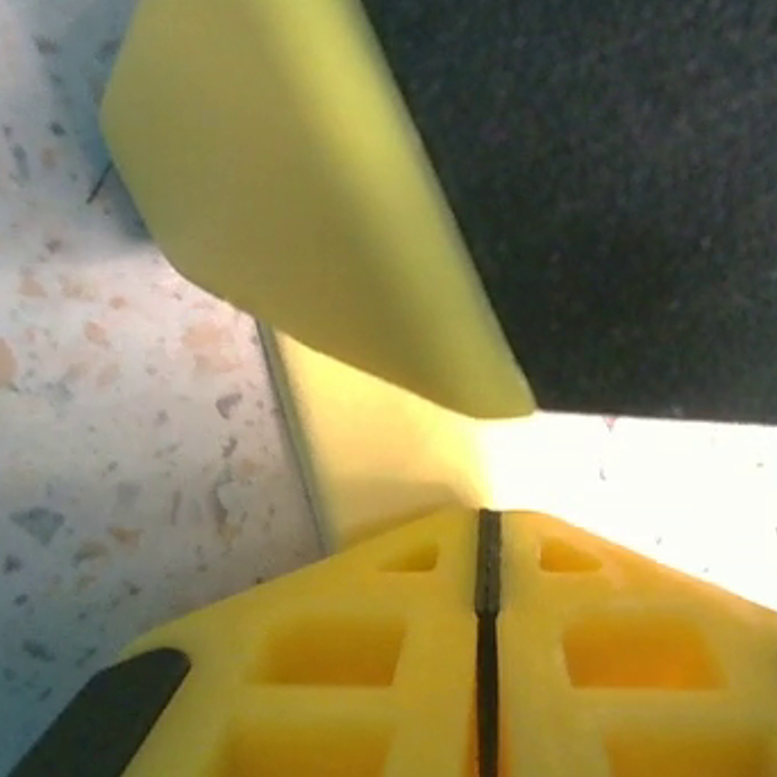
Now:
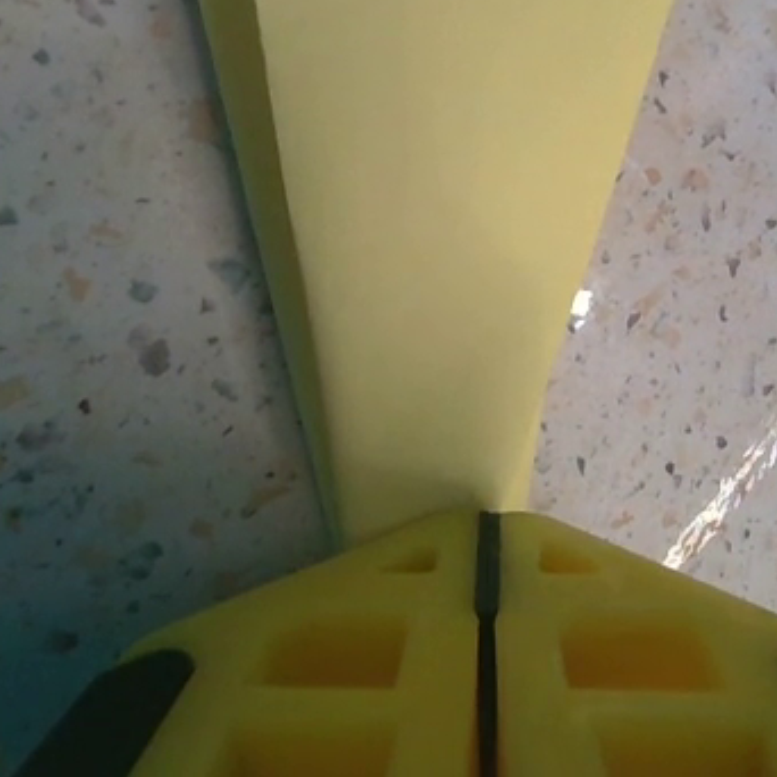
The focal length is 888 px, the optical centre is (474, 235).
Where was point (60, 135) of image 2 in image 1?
out of view
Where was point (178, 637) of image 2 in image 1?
on the gripper
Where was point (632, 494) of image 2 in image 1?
hidden
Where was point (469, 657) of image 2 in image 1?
on the gripper
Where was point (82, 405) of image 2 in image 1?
out of view
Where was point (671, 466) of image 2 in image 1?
hidden
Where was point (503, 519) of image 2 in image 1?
on the gripper
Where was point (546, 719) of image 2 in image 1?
on the gripper
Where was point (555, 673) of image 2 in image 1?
on the gripper
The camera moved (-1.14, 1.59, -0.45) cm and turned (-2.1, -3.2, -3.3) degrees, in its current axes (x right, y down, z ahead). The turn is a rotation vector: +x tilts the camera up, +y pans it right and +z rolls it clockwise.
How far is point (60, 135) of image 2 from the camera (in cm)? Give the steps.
Match in image 1: out of view, so can't triangulate
Estimated depth ≈ 7.3 cm
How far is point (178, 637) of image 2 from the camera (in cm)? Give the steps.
Match in image 1: it moves with the camera, so can't triangulate
Estimated depth ≈ 6.5 cm
